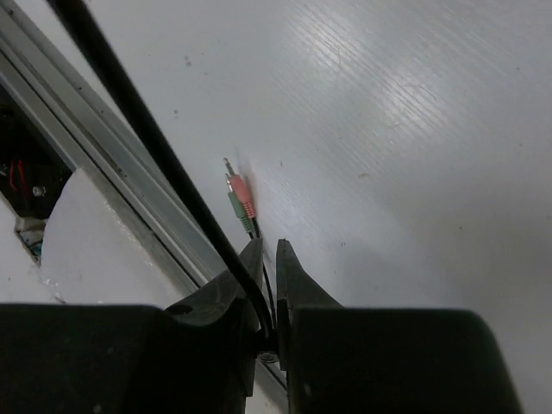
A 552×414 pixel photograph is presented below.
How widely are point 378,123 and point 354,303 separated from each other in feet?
0.39

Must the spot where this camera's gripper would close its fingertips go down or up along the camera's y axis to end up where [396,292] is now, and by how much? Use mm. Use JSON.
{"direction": "down", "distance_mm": 37}

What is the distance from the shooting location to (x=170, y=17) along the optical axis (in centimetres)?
26.7

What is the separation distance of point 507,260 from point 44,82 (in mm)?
437

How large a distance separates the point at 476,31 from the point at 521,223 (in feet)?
0.35

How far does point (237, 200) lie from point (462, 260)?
0.15 m

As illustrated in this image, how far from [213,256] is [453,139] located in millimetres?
194

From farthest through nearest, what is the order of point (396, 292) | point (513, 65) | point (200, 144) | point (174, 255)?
point (174, 255) > point (200, 144) > point (396, 292) > point (513, 65)

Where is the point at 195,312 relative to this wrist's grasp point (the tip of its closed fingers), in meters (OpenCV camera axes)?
(-0.013, 0.004, -0.078)

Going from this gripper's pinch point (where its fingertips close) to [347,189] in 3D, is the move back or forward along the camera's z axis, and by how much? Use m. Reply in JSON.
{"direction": "forward", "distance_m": 0.073}

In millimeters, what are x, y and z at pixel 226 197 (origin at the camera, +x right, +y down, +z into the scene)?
(-44, -5, 264)

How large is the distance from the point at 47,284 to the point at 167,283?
7.33 inches

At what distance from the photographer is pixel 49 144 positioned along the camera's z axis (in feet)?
1.13

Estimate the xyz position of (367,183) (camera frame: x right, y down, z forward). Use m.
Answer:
(0.053, -0.013, 0.215)

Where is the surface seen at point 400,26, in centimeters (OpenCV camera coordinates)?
(6.9, -10.4, 19.7)

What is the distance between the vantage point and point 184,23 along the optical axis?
263mm

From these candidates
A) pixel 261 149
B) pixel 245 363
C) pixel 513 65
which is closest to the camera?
pixel 245 363

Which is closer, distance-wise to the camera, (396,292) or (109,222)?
(396,292)

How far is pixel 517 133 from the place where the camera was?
178 mm

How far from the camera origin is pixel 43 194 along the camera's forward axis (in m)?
0.35

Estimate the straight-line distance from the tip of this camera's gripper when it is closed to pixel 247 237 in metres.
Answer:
0.11

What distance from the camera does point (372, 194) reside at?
0.705 feet

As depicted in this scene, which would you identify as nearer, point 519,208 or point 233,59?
point 519,208

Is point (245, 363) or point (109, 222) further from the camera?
point (109, 222)

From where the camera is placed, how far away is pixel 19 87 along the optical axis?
1.188 feet

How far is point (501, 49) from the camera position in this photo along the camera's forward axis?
6.96 inches

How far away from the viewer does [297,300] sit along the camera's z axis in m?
0.08
